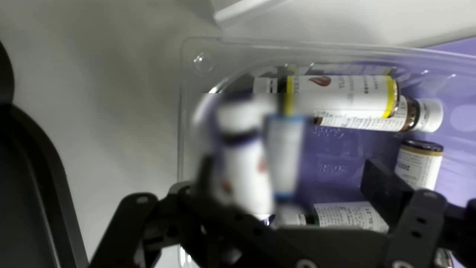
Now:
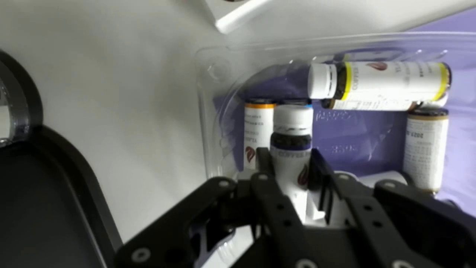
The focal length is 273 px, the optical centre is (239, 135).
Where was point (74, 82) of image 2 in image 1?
[53, 61]
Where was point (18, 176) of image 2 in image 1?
out of view
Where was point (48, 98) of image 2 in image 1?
[22, 75]
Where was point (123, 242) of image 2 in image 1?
[85, 244]
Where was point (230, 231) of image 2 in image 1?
on the gripper
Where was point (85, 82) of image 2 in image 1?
[66, 63]
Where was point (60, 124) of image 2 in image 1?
[31, 106]
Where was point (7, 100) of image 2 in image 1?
out of view
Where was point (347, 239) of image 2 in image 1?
on the gripper
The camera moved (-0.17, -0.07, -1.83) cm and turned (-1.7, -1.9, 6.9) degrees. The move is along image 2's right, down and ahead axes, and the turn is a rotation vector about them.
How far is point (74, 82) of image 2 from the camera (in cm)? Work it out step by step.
In image 1: (53, 61)
Lens distortion: small
Corrected for the turn = (53, 61) rotated by (1.7, 1.9, -6.9) degrees = (57, 76)
Disparity in x = 57 - 74 = -17 px
Pixels from centre = 57 - 239 = -182 px
Depth = (focal length * move right - pixels from centre * move ahead) / disparity = (273 * (-0.17) - (-182) * (-1.83)) / (-17) = (-46.41 - 333.06) / (-17) = -379.47 / (-17) = 22.3 cm
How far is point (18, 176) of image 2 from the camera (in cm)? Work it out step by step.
In image 1: out of view, so can't triangulate
Depth by eye: about 23.4 cm
